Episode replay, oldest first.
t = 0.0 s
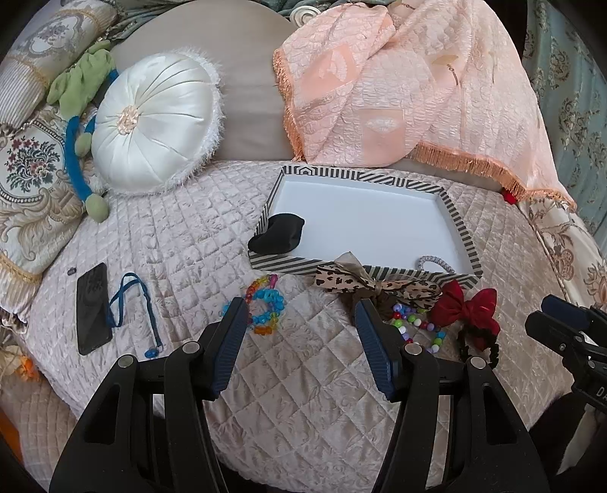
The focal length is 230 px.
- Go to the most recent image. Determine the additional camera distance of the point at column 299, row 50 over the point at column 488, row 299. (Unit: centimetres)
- 16.8 cm
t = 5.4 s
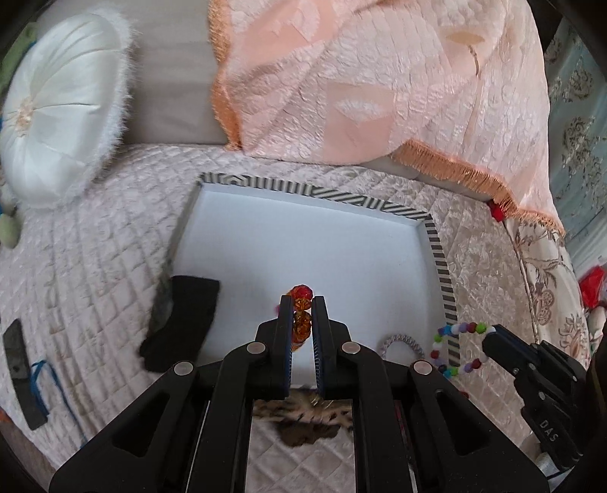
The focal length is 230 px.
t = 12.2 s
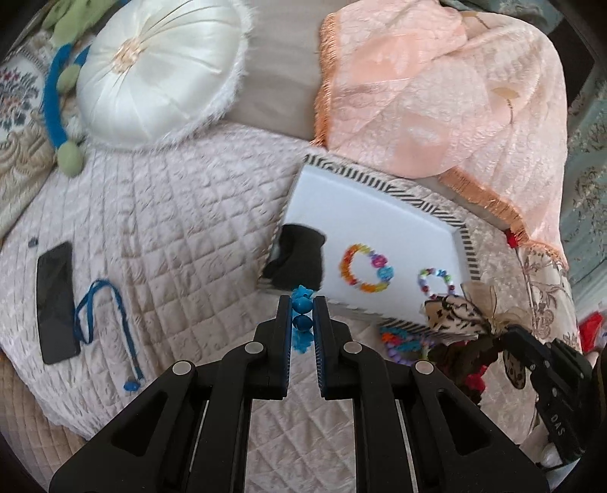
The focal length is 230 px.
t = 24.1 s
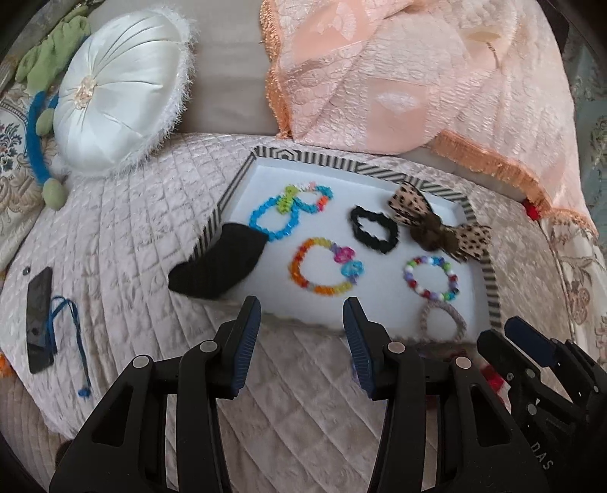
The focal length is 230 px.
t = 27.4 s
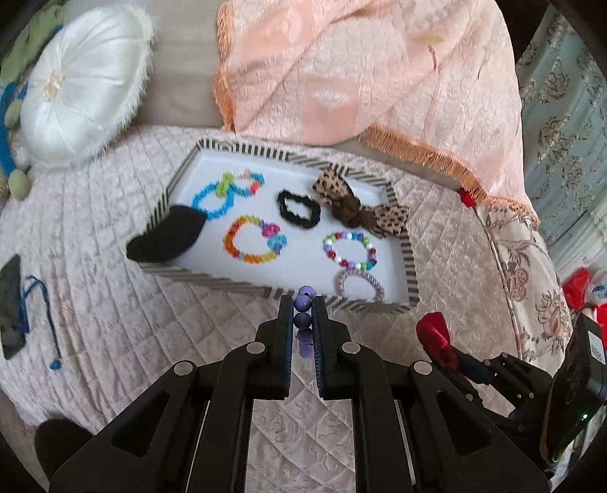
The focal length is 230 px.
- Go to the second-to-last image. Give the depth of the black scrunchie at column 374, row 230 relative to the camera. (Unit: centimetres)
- 27.5 cm
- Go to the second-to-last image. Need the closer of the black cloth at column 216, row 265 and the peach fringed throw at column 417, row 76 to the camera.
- The black cloth
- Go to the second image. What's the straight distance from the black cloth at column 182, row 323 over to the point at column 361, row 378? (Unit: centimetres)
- 15.8 cm
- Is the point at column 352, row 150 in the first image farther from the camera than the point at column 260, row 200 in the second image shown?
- Yes
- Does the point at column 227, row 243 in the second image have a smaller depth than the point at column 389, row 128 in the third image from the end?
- Yes
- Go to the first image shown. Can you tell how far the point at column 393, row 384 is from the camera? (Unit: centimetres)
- 6.3 cm
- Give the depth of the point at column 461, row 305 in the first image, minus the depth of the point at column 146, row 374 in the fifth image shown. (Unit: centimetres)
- 7.1 cm
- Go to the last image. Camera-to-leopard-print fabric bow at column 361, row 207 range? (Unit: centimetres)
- 32.6 cm
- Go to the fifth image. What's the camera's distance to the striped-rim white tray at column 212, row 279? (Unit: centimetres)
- 21.6 cm
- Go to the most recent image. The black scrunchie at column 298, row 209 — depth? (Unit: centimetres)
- 32.9 cm
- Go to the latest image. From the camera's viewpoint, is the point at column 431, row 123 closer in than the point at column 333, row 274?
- No
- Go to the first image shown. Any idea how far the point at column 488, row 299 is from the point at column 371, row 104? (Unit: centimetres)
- 44.0 cm
